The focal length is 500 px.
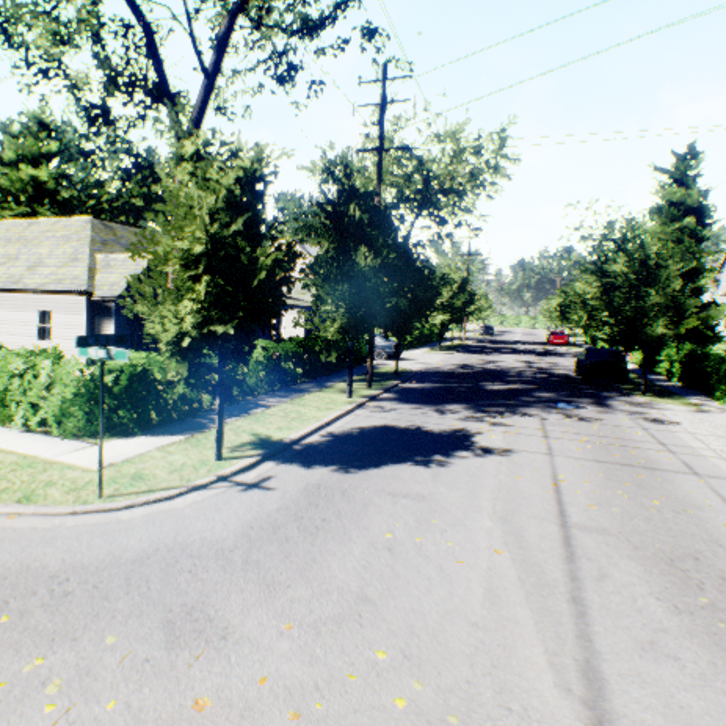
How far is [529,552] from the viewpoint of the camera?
7.00 m

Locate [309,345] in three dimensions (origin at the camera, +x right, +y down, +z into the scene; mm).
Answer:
(-2504, -804, 22522)

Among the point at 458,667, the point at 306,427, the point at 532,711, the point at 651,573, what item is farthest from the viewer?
the point at 306,427

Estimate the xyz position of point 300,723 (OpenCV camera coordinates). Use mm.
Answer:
(-489, 2671, 3842)

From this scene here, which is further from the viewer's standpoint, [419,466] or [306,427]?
[306,427]

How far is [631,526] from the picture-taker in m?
8.22

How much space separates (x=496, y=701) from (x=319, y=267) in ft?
44.5

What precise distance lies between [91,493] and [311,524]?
3.47 m

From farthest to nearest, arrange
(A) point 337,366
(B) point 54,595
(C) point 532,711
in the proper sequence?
1. (A) point 337,366
2. (B) point 54,595
3. (C) point 532,711

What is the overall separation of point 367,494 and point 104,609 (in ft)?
15.1

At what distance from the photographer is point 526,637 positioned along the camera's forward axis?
518 cm

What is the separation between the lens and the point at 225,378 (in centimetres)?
893

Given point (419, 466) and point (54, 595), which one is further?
point (419, 466)

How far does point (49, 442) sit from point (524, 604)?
921 cm

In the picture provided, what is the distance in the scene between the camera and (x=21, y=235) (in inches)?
1058

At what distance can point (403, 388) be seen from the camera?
20886 millimetres

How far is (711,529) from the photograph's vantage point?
832cm

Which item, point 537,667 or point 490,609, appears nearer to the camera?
point 537,667

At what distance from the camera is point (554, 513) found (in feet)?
27.8

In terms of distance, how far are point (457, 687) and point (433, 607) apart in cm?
111

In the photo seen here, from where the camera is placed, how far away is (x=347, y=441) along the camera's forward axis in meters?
12.0

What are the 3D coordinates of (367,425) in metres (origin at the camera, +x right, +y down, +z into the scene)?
(0.05, 1.67, 13.75)

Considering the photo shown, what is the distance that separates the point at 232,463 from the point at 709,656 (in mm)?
7116
